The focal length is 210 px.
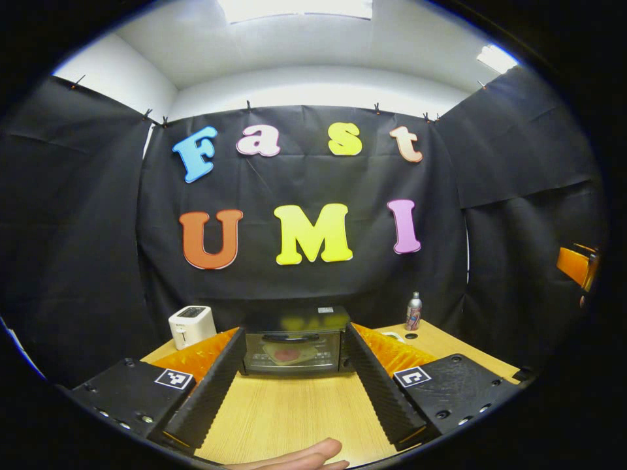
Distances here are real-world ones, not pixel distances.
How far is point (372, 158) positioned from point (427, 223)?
447 millimetres

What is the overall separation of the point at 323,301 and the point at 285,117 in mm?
1048

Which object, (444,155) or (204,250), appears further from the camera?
(444,155)

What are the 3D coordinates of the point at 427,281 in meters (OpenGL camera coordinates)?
(0.550, -0.244, -0.875)

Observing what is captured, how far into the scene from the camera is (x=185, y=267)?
0.788m

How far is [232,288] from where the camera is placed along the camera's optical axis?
2.624 ft

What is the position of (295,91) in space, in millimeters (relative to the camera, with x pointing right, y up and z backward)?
(-93, 1105, -1091)

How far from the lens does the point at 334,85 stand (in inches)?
40.83

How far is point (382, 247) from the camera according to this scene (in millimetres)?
877

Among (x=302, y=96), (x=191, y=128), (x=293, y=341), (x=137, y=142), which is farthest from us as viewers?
(x=302, y=96)

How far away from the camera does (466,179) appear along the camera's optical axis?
2.874 ft

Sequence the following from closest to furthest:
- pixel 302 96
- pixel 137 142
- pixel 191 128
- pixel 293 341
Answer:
pixel 293 341 < pixel 137 142 < pixel 191 128 < pixel 302 96

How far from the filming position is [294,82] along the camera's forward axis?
109.8 centimetres

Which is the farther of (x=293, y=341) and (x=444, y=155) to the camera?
(x=444, y=155)

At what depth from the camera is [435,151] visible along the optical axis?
0.943m

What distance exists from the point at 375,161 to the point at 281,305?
0.871 meters

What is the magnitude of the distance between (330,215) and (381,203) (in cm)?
24.9

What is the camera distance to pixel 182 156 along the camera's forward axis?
84.0cm

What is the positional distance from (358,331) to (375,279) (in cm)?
78.0

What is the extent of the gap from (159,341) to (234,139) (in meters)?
1.245

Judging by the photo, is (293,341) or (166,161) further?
(166,161)

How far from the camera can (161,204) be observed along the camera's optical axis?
0.782 meters

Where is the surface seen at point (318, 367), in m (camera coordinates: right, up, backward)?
(0.021, -0.387, -0.437)
